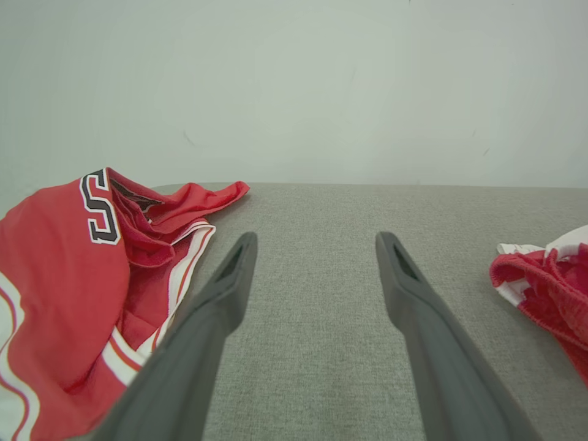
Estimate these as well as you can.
**Question:** Of the two, the spot at pixel (267, 231) and the spot at pixel (348, 57), which one is farther back?
**Answer:** spot at pixel (348, 57)

**Question:** Where along the depth axis is the spot at pixel (218, 170), counting from the camera in cm? Just the number.
**Answer:** 58

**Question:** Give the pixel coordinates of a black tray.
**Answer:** not in view

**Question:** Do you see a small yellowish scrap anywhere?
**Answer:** no

**Question:** What's the camera depth reading for the jersey seen at (56, 276) in cm? Just the number.
**Answer:** 21

